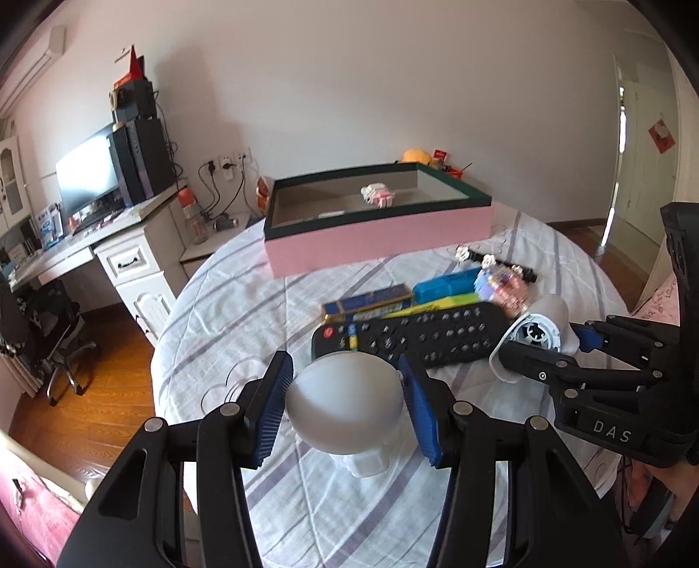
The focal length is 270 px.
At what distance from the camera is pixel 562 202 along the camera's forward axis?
5.589ft

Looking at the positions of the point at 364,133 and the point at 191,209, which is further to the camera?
the point at 364,133

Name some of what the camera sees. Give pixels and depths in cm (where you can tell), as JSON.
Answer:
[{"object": "adapter", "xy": [537, 323], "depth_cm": 12.0}, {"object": "white round-headed figurine", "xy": [344, 401], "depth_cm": 9.1}, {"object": "desk", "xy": [88, 244]}, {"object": "black remote", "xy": [415, 336], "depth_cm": 18.3}, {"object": "pink box", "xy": [380, 244], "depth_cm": 30.0}]

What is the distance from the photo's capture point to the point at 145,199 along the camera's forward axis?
0.89 m

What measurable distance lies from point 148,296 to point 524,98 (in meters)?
2.45

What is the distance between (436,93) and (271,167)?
100.8 centimetres

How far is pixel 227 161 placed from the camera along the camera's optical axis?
1.18m

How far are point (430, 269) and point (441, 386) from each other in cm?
20.7

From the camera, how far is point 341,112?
45.62 inches

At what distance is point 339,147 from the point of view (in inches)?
49.72

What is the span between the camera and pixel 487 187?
1.53 meters

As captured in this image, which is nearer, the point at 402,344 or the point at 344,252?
the point at 402,344

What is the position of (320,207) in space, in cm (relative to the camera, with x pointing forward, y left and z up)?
(45.5, 4.1, 13.9)

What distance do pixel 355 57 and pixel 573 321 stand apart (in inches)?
56.95

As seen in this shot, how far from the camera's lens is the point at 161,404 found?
0.17 meters

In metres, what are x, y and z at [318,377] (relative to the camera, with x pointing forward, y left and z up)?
(0.098, 0.010, -0.034)

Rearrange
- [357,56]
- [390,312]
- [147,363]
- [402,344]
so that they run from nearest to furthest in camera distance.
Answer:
[402,344] < [390,312] < [357,56] < [147,363]

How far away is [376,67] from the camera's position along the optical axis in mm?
1031
